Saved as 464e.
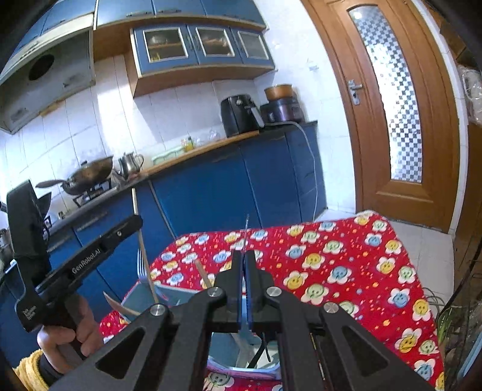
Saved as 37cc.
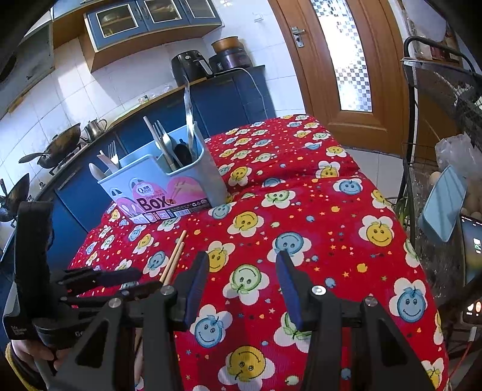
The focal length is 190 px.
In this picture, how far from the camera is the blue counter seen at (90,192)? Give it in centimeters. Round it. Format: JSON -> {"result_cm": 60}
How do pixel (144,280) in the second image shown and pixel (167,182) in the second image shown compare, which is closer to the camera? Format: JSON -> {"result": "pixel (144,280) in the second image shown"}
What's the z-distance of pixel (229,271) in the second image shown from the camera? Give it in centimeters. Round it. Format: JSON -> {"result_cm": 16}
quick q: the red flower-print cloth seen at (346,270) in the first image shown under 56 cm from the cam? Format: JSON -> {"result": true}
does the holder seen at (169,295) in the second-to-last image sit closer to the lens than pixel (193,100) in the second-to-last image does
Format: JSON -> {"result": true}
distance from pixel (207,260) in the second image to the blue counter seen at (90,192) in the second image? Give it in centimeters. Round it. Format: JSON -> {"result_cm": 81}
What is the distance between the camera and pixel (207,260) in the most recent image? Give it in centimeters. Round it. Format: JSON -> {"result_cm": 12}
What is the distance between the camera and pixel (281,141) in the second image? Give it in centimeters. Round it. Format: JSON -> {"result_cm": 34}
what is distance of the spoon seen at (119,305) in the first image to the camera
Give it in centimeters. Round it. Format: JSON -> {"result_cm": 15}
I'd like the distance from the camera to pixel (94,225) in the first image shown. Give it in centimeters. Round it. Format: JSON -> {"result_cm": 53}
